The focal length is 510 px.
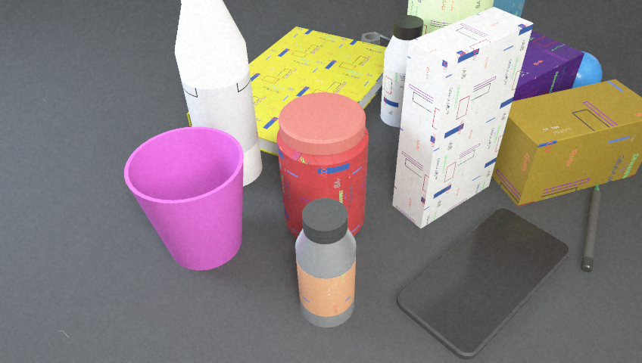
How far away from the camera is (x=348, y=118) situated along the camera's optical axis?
0.384 m

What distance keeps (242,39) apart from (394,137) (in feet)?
0.684

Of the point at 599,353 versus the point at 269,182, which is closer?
the point at 599,353

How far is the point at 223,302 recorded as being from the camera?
1.324 ft

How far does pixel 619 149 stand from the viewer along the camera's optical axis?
46.4cm

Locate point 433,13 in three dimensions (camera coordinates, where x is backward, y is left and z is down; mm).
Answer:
(-512, -114, -171)

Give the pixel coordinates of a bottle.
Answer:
[325, 263]

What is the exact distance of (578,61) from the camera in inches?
20.82

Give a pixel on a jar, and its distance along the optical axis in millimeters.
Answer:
[322,156], 376 millimeters

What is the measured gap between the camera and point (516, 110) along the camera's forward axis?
18.13 inches

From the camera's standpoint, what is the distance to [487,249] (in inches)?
16.78

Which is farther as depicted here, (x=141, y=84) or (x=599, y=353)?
(x=141, y=84)

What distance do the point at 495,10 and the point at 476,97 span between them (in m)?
0.071

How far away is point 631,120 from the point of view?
1.461 ft

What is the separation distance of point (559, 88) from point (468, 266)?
0.248 meters

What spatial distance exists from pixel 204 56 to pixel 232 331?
217 millimetres

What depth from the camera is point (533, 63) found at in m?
0.513

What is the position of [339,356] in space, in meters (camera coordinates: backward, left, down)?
(-0.367, -0.013, 0.127)

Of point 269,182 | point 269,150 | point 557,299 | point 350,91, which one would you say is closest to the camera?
point 557,299

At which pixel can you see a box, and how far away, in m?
[456, 111], 0.383 m
